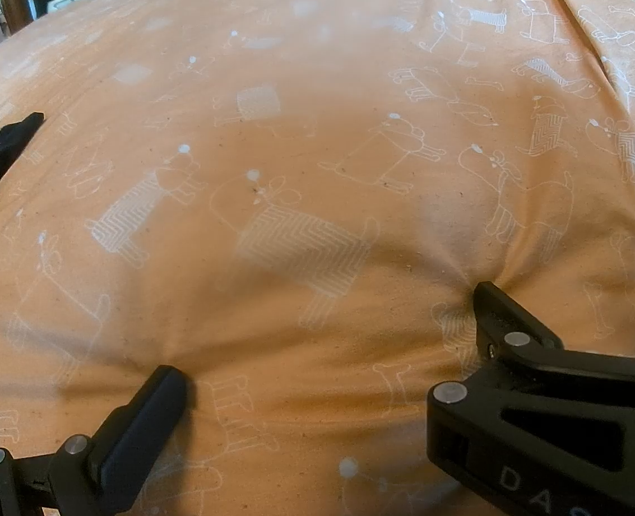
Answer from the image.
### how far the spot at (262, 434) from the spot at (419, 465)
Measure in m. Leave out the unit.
0.049

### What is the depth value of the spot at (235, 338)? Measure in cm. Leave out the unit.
10.8

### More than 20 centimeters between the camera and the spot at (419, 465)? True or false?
False.

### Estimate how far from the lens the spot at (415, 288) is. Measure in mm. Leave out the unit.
108

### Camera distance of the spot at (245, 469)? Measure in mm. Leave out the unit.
91

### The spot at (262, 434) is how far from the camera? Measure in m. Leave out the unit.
0.095

